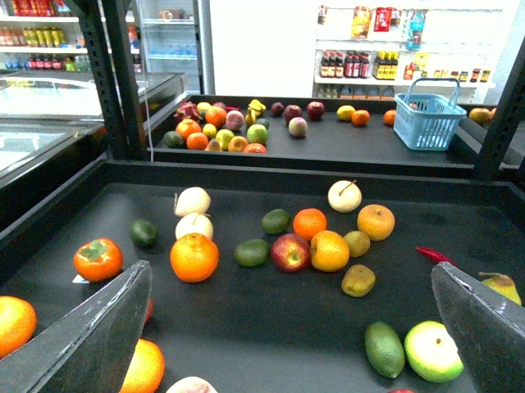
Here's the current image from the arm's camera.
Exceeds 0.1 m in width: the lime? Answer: no
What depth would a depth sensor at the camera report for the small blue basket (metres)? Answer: 1.287 m
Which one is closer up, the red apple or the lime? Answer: the lime
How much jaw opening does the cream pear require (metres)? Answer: 0.091 m
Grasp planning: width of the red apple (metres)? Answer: 0.079 m
